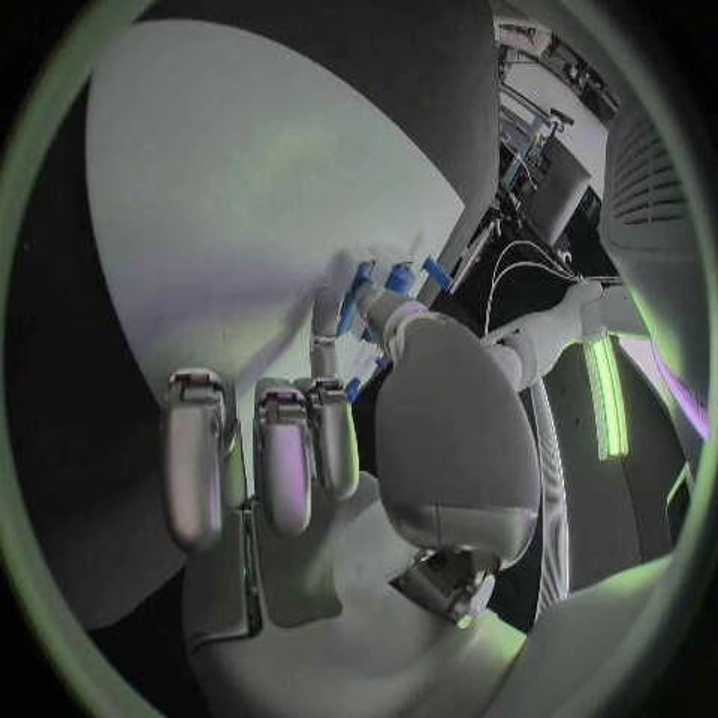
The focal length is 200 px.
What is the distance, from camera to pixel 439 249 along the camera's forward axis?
28.1 centimetres

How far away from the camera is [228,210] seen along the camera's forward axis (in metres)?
0.054

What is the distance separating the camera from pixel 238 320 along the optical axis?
85 millimetres

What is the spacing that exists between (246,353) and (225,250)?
5.1cm

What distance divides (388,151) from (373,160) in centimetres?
1.4

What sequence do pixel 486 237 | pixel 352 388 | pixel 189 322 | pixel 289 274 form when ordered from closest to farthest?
pixel 189 322 < pixel 289 274 < pixel 352 388 < pixel 486 237

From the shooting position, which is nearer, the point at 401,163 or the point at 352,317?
the point at 401,163

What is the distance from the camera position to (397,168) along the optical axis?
104 millimetres

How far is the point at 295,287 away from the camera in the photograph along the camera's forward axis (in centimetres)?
10.4

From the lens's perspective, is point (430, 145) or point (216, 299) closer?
point (216, 299)

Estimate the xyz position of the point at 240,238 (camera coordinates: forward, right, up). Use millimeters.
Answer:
(64, -43, 36)

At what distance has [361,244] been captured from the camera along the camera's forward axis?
0.126 meters

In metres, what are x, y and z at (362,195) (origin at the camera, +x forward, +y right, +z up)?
(0.099, 0.005, 0.073)

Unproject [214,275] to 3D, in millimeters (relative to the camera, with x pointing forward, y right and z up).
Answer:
(63, -53, 25)

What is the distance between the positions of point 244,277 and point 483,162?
0.369 meters

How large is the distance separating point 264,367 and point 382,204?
114mm

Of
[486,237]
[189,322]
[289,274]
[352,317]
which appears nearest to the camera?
[189,322]

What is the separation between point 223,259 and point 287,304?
0.151 feet

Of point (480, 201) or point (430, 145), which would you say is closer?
point (430, 145)

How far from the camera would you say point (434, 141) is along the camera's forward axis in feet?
0.375

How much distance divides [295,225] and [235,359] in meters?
0.063

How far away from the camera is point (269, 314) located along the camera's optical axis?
3.94 inches

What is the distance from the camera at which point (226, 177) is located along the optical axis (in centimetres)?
4.7
